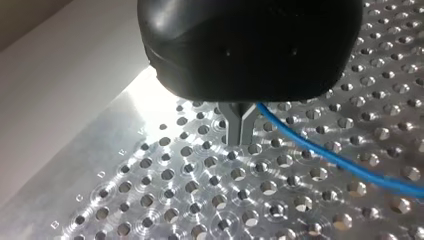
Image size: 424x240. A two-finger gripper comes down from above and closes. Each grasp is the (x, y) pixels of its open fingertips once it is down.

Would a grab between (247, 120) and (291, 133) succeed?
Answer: Yes

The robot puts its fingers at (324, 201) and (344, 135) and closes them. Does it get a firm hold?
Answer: No

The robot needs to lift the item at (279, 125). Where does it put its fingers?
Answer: [[263, 151], [276, 106]]

